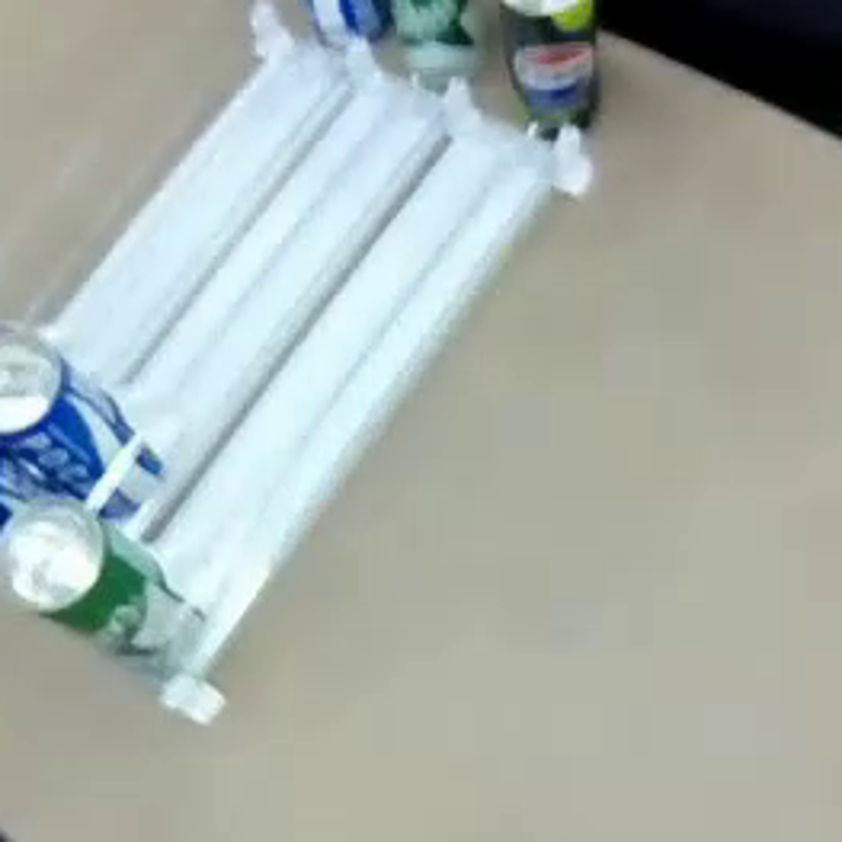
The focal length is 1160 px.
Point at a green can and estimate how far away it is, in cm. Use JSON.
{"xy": [72, 565], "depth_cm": 48.7}
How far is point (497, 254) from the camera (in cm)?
63.9
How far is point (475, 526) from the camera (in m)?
0.600
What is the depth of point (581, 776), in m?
0.551
